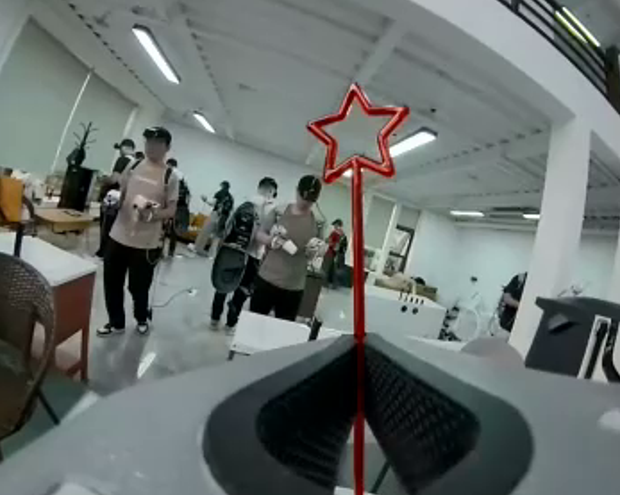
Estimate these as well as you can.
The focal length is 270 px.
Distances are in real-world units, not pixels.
Between pixel (336, 31) and pixel (494, 243), the distance is 4.91 metres.
The vector from pixel (299, 0) to pixel (242, 220) has a length of 1.96 metres.
The distance from the camera to pixel (494, 243) is 4.68 metres.
Pixel (242, 220) appears at a camera distance of 2.58 metres.
In camera coordinates, pixel (336, 31) has a depth of 1.79 metres.
From the lens, pixel (560, 36) is about 1.30 metres away.
As for pixel (299, 0) and pixel (136, 33), the farther away is pixel (136, 33).
